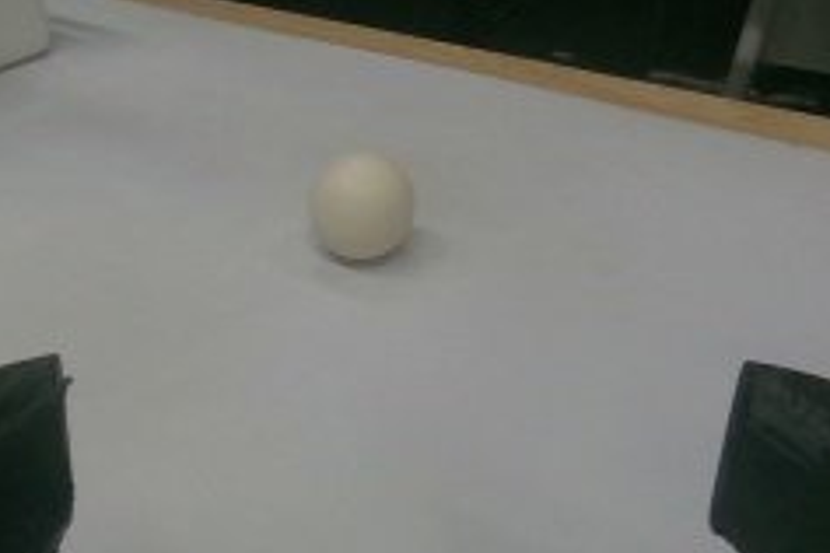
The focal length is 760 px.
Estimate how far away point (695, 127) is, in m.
0.382
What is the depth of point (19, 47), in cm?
47.0
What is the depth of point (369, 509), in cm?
20.3
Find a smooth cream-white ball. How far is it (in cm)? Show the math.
Location: (362, 190)
Endpoints: (364, 152), (364, 257)
Size in the image = 257 − 152 = 105 px
Real size ≈ 3.8 cm
Distance from the camera = focal length × real size / size in the image = 760 × 3.8 / 105 = 27.5 cm
